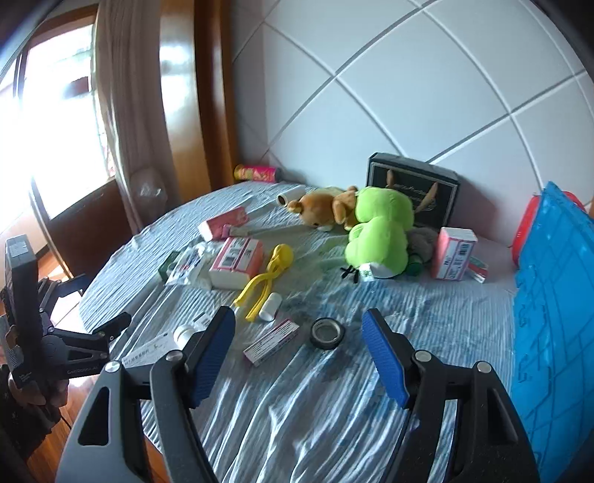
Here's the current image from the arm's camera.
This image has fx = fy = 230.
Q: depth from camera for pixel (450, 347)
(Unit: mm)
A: Around 321 millimeters.
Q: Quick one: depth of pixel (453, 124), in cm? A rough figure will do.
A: Around 50 centimeters.
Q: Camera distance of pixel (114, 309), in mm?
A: Around 399 millimeters.
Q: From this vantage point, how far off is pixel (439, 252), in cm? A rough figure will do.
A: Around 44 centimeters.
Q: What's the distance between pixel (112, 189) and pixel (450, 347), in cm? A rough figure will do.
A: Around 195 centimeters.
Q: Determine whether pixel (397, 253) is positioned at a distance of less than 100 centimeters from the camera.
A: Yes.
